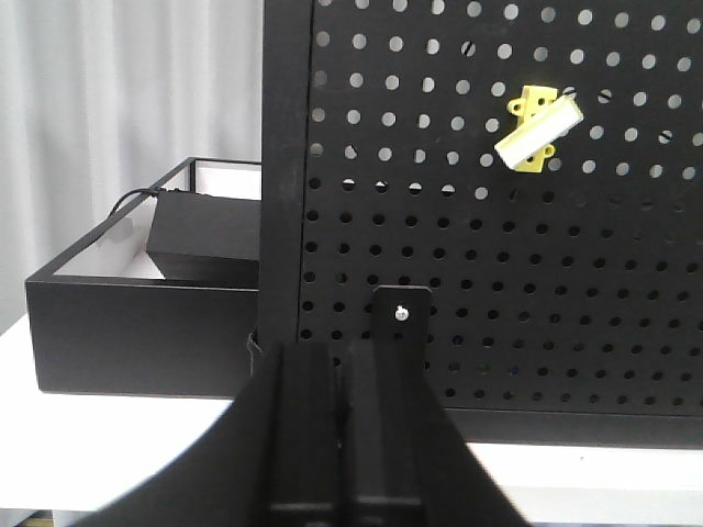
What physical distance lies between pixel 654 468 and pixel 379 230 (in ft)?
0.668

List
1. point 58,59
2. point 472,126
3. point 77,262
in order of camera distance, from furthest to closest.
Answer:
1. point 58,59
2. point 77,262
3. point 472,126

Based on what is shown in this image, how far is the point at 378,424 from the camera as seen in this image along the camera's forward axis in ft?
0.265

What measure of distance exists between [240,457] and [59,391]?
29.4 cm

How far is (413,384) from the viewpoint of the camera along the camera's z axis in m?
0.094

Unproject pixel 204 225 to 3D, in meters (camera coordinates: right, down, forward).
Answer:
(-0.078, -0.008, 0.315)

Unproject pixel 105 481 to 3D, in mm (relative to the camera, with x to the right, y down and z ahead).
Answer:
(-118, 122, 275)

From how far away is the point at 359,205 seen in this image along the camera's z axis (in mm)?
256

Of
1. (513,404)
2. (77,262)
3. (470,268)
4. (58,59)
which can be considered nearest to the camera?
(470,268)

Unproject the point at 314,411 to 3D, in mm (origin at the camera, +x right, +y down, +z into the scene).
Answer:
(-4, 27, 86)

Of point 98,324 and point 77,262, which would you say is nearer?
point 98,324

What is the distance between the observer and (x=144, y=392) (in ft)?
1.050

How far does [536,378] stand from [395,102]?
163 millimetres

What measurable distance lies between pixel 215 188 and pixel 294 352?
61.4 cm

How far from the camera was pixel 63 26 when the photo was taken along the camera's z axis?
2.970ft

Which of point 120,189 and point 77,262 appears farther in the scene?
point 120,189

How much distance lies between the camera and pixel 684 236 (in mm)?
264

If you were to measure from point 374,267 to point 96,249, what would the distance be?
21.2 centimetres

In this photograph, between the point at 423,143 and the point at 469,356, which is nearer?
the point at 423,143

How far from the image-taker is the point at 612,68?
237 mm

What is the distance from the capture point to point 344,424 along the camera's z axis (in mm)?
87

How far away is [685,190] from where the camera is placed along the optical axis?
0.256m

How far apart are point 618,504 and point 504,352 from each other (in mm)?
102
